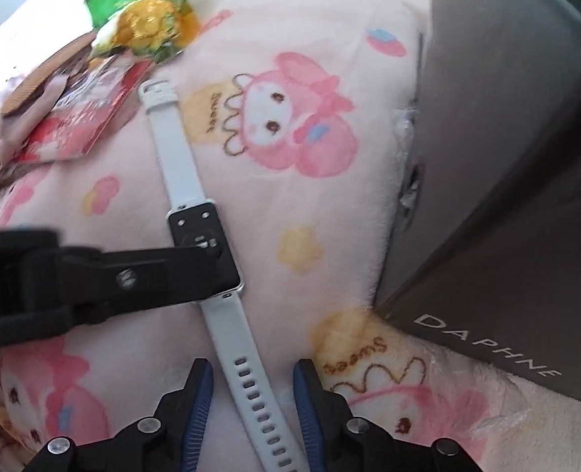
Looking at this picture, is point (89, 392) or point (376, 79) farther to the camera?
point (376, 79)

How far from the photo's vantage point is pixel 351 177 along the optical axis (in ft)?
0.53

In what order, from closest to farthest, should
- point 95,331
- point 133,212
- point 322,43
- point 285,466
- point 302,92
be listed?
point 285,466, point 95,331, point 133,212, point 302,92, point 322,43

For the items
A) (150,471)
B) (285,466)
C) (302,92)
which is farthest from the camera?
(302,92)

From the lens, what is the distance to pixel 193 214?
0.470 feet

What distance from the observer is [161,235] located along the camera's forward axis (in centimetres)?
14.7

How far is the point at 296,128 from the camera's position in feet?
0.57

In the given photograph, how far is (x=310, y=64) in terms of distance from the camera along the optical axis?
20.3 centimetres

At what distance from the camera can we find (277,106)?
7.10 inches

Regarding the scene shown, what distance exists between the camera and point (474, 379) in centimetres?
12.0

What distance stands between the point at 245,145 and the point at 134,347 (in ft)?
0.40

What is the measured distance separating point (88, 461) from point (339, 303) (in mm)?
116

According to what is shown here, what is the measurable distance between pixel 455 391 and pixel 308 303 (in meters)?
0.09

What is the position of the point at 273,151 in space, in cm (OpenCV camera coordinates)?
(-0.9, -4.8, 16.7)

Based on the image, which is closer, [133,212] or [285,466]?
[285,466]

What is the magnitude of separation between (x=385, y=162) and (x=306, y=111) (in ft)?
0.19

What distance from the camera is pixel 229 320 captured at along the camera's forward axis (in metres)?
0.13

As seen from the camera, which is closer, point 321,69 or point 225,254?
point 225,254

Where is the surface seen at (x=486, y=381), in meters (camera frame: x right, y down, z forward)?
(0.103, 0.067, 0.120)

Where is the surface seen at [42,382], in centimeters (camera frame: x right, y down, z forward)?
(-13.4, 7.4, 11.1)

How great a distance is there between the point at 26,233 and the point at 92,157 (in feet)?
0.46

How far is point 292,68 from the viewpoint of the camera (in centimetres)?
19.9

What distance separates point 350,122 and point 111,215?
151 millimetres
